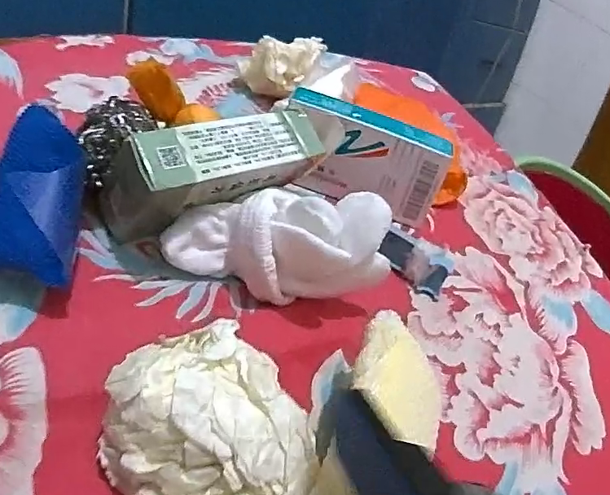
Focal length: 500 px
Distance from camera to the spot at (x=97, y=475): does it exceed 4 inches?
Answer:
Yes
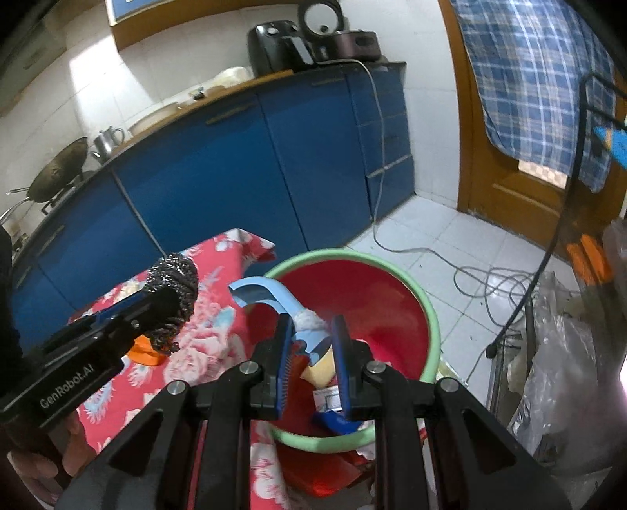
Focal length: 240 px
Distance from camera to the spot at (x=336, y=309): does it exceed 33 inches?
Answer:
No
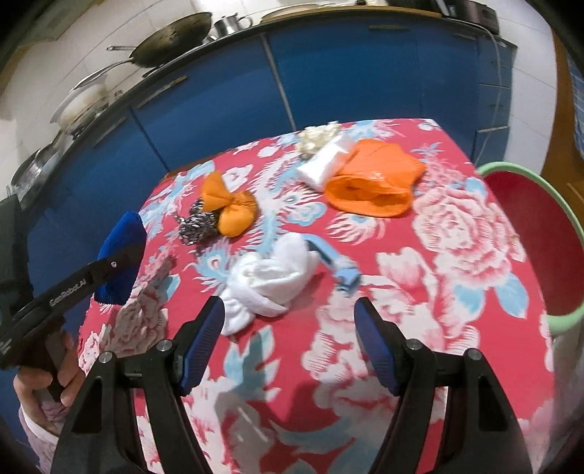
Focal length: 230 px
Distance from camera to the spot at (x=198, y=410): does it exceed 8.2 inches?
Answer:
No
